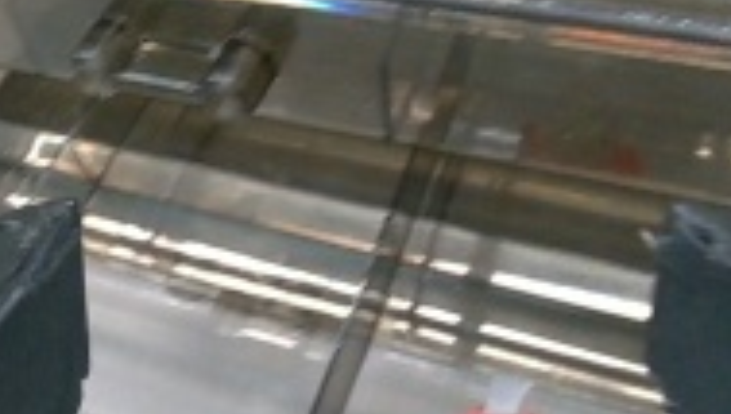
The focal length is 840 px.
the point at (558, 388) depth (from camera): 0.19 m
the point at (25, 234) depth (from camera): 0.08 m
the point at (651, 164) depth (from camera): 0.13 m
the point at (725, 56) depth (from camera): 0.11 m
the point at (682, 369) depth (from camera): 0.09 m
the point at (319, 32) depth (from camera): 0.13 m
